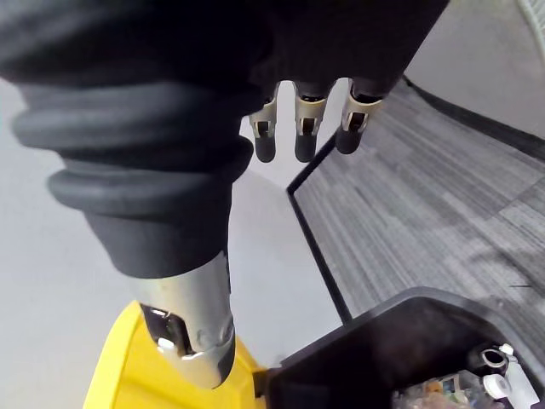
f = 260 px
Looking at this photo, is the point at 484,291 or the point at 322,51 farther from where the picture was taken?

point at 484,291

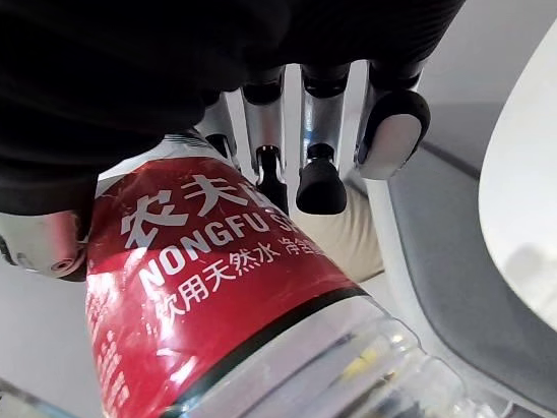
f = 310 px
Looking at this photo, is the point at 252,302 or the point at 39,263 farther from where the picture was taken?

point at 39,263

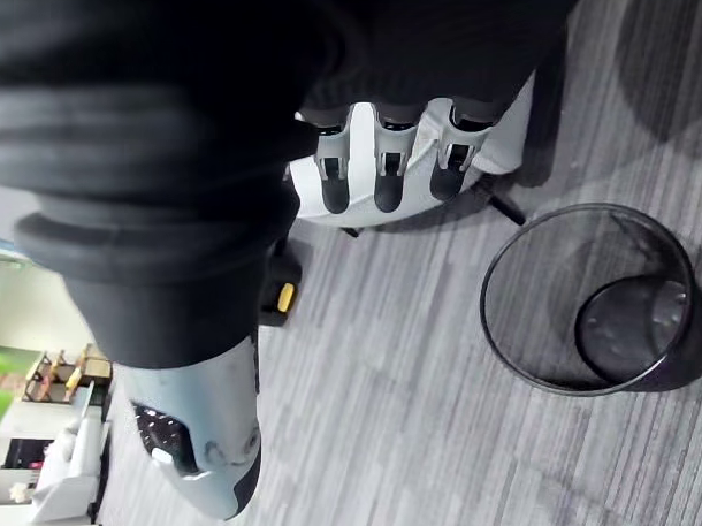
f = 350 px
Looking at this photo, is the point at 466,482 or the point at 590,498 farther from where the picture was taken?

point at 466,482

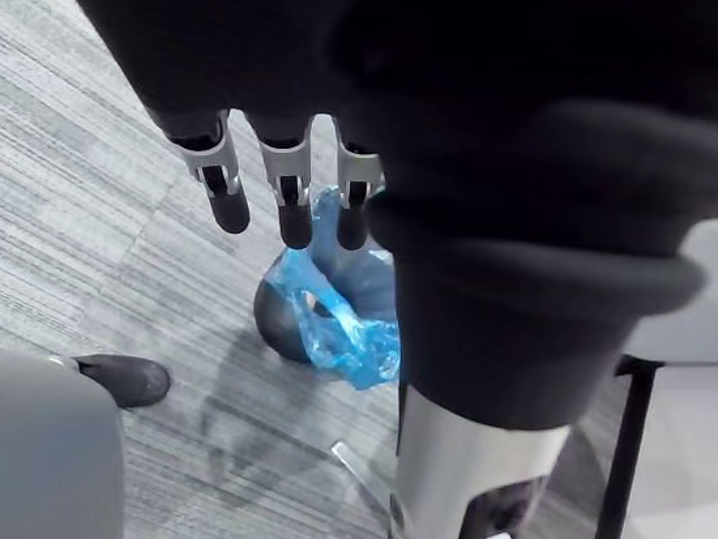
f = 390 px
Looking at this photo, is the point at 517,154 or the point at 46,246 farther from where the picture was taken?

point at 46,246

